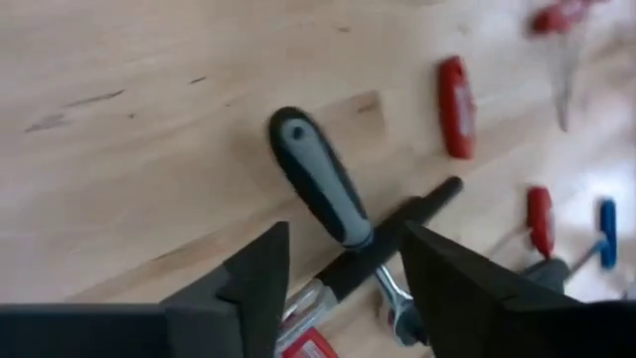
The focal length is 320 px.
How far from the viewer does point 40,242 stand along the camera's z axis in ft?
0.428

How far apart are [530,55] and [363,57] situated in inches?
7.60

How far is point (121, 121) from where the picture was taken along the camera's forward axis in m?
0.140

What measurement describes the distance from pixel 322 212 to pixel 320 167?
25mm

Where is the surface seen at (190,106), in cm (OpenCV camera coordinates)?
(-6.2, -3.6, 15.3)

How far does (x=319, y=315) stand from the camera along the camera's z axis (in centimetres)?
15.4

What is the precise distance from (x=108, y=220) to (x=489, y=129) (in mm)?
279

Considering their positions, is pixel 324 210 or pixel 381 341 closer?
pixel 324 210

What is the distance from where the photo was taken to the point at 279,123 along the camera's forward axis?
131mm

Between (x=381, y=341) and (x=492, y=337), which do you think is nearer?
(x=492, y=337)

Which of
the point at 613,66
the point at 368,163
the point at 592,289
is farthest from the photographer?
the point at 592,289

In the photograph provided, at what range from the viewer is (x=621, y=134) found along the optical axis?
16.48 inches

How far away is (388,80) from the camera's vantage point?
0.211 meters

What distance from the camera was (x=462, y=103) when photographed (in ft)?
0.754

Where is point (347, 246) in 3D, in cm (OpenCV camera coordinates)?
(1.4, 3.4, 16.9)

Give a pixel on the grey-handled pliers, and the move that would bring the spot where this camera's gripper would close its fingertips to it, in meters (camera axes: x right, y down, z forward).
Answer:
(320, 189), offset (-0.010, -0.016, 0.037)

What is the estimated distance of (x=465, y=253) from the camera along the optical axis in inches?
3.17

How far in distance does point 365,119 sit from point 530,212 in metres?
0.225
